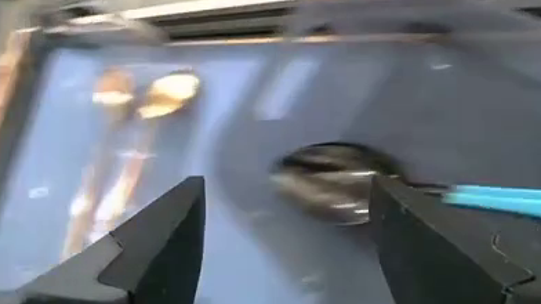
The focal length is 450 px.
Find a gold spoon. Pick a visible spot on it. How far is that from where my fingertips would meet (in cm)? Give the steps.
Where the fingertips would meet: pixel (299, 198), depth ≈ 10.9 cm
Gold spoon: pixel (173, 90), depth ≈ 38.3 cm
Forward = object depth − fingertip depth = 38.3 − 10.9 = 27.4 cm
Right of the fingertips ≈ -8.0 cm
Down from the fingertips ≈ -4.5 cm
Straight-line distance = √(forward² + right² + down²) = √(27.4² + (-8.0)² + (-4.5)²) = 28.9 cm
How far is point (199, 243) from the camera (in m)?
0.097
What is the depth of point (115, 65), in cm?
47.6
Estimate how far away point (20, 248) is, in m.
0.497
